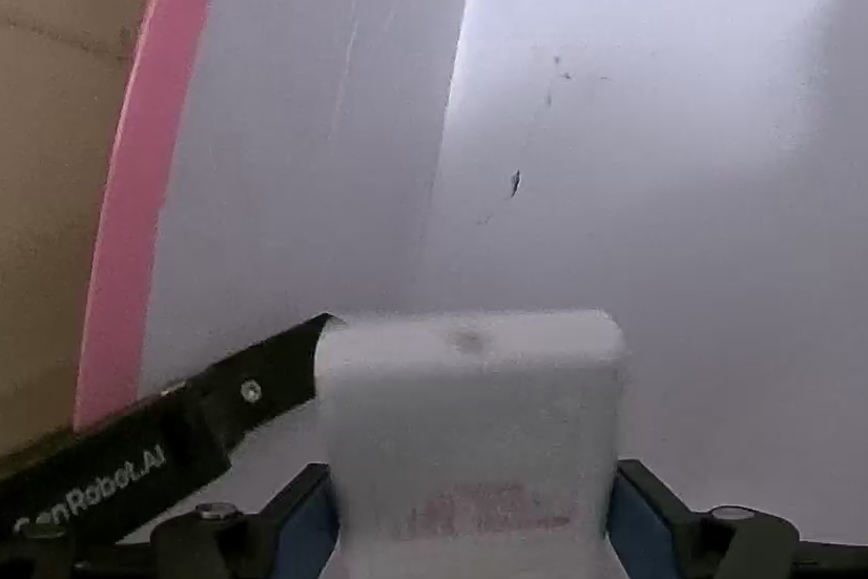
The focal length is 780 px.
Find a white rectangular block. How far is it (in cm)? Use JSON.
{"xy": [478, 480], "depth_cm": 12.5}
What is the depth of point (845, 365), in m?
0.171
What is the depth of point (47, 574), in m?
0.075
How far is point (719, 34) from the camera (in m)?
0.189
